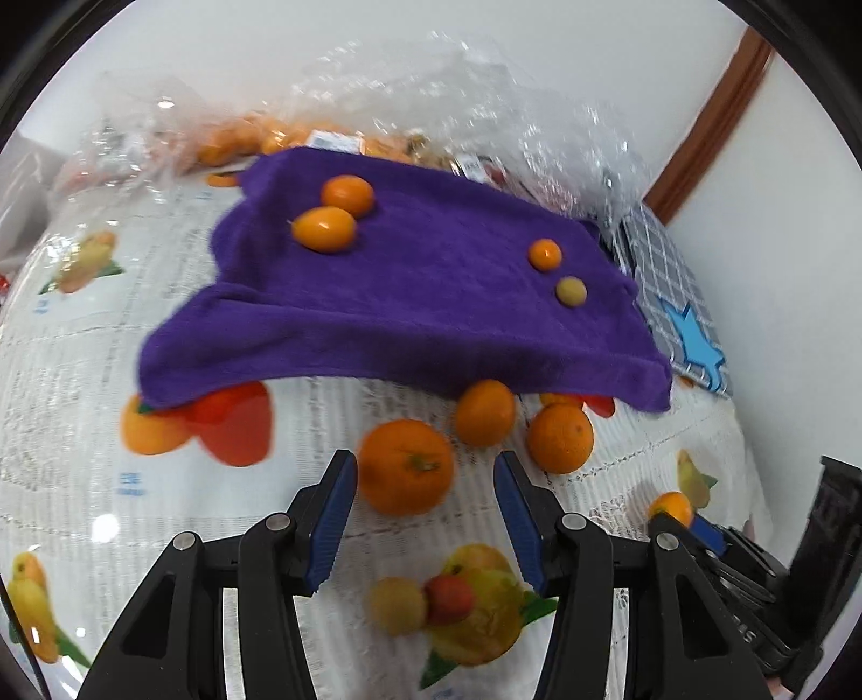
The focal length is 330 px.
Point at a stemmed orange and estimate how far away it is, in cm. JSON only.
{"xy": [405, 467], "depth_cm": 12.2}
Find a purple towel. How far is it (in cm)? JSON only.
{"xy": [431, 302], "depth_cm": 21.8}
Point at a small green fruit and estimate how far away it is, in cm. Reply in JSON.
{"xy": [571, 291], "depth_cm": 26.2}
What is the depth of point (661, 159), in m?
0.445
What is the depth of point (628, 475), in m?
0.202
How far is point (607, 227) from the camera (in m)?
0.361
